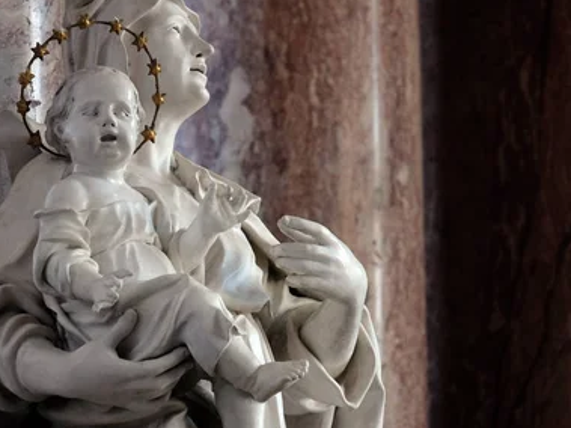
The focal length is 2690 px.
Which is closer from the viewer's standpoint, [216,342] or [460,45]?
[216,342]

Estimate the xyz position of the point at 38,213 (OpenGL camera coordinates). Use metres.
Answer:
(-0.44, 0.00, -4.76)

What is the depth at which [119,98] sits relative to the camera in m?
4.80

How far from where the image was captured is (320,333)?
5178 millimetres

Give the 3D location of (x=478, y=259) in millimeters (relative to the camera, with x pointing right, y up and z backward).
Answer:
(567, -135, -7921)

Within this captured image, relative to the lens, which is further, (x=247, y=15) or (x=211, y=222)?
(x=247, y=15)

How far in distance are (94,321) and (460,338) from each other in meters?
3.35

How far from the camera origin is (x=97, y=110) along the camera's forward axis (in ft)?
15.7

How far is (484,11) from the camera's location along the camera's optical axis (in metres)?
8.00

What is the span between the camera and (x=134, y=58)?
5.41 m

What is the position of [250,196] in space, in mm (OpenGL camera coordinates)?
(-64, 32, -4942)

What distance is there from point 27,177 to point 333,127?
7.53 feet

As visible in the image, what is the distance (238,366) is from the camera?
14.9ft

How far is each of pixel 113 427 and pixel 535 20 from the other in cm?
337

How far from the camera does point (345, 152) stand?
24.1 feet

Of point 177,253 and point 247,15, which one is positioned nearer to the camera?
point 177,253

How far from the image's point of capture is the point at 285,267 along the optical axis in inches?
201

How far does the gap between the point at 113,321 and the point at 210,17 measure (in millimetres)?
2717

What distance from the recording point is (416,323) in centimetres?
772

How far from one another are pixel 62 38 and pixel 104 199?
412 millimetres

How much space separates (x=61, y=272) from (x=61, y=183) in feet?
0.81
